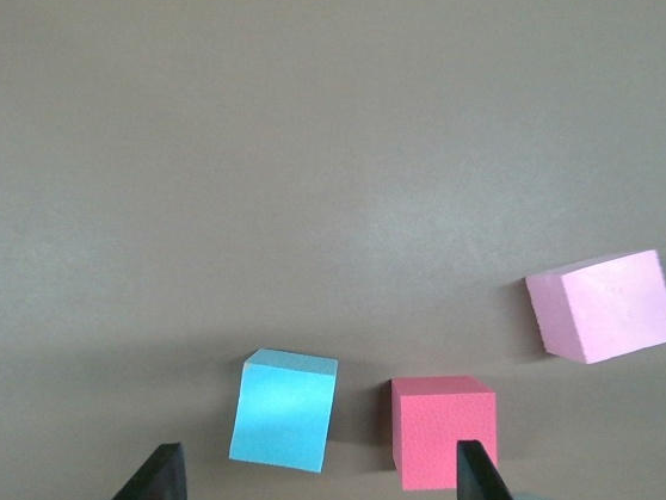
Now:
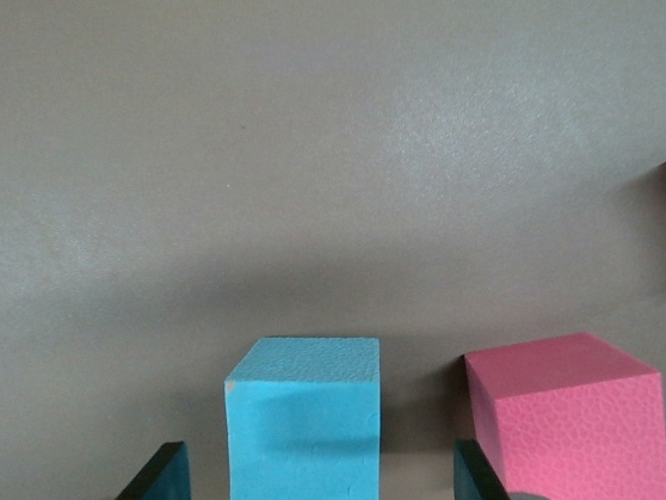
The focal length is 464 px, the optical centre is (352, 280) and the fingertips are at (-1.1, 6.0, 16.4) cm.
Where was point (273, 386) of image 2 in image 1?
[272, 369]
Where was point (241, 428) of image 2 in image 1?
[248, 393]
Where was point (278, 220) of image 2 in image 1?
[286, 274]
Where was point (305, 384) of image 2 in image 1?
[292, 371]
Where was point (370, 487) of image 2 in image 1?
[320, 443]
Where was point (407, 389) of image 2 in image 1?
[352, 397]
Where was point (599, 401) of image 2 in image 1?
[460, 405]
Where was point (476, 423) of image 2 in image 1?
[393, 425]
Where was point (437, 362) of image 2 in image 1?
[373, 382]
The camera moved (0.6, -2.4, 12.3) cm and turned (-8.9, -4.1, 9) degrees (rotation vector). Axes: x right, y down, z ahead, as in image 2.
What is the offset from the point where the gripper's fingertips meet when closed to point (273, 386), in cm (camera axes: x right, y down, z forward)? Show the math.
Match in image 1: (272, 369)
Lens distortion: small
With the camera's turn undone = (272, 369) rotated by (8.9, 4.1, -9) degrees = (316, 304)
Shift in y = 304 − 386 = -82 px
Pixels from centre = 304 − 280 = 24 px
Depth = (focal length × move down − pixels from centre × move ahead) ÷ shift = (464 × (-2.4) − 24 × 12.3) ÷ (-82) = (-1113.6 − 295.2) ÷ (-82) = -1408.8 ÷ (-82) = 17.2 cm
Right of the camera = (x − centre x) × depth ÷ focal length = (273 − 352) × 17.2 ÷ 464 = -2.9 cm
Down from the camera = (y − centre y) × depth ÷ focal length = (386 − 280) × 17.2 ÷ 464 = 3.9 cm
Offset = (right, down, depth) − fingertips = (-2.9, 3.9, 17.2) − (-1.1, 6.0, 16.4) = (-1.8, -2.1, 0.8) cm
If I closed now, would that point be between the fingertips? no
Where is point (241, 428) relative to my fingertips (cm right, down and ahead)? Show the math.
Match in image 1: (248, 393)
Lens distortion: small
With the camera's turn undone = (248, 393) rotated by (8.9, 4.1, -9) degrees = (297, 330)
Shift in y = 330 − 428 = -98 px
Pixels from centre = 330 − 280 = 50 px
Depth = (focal length × move down − pixels from centre × move ahead) ÷ shift = (464 × (-2.4) − 50 × 12.3) ÷ (-98) = (-1113.6 − 615) ÷ (-98) = -1728.6 ÷ (-98) = 17.6 cm
Right of the camera = (x − centre x) × depth ÷ focal length = (241 − 352) × 17.6 ÷ 464 = -4.2 cm
Down from the camera = (y − centre y) × depth ÷ focal length = (428 − 280) × 17.6 ÷ 464 = 5.6 cm
Offset = (right, down, depth) − fingertips = (-4.2, 5.6, 17.6) − (-1.1, 6.0, 16.4) = (-3.1, -0.4, 1.2) cm
If I closed now, would that point be between the fingertips? maybe
